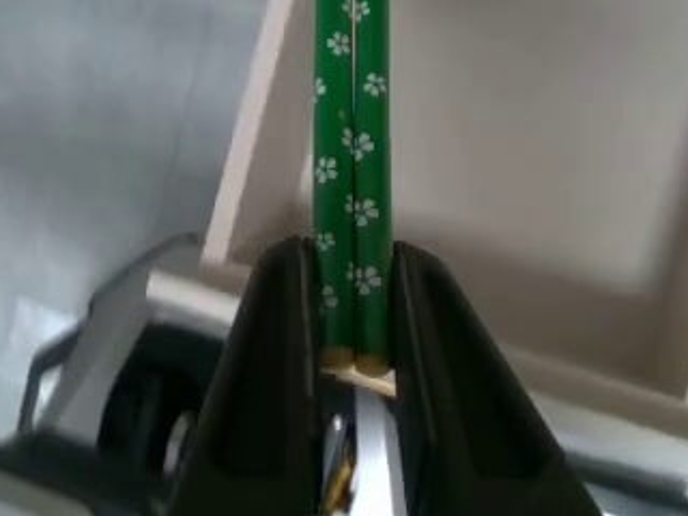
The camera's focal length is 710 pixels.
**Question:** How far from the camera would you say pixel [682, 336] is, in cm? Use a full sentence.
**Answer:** The range from the camera to pixel [682, 336] is 50.6cm.

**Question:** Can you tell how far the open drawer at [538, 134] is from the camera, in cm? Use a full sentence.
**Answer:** Seen from the camera, the open drawer at [538, 134] lies at a depth of 59.8cm.

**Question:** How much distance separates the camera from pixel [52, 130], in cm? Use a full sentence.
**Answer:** From the lens, pixel [52, 130] is about 111.5cm away.

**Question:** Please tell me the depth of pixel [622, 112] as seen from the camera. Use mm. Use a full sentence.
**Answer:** Along the camera's viewing axis, pixel [622, 112] is 582mm out.

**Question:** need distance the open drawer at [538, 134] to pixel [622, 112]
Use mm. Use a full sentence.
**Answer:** The straight-line distance between the open drawer at [538, 134] and pixel [622, 112] is 65mm.

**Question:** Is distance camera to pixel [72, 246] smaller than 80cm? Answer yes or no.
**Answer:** No

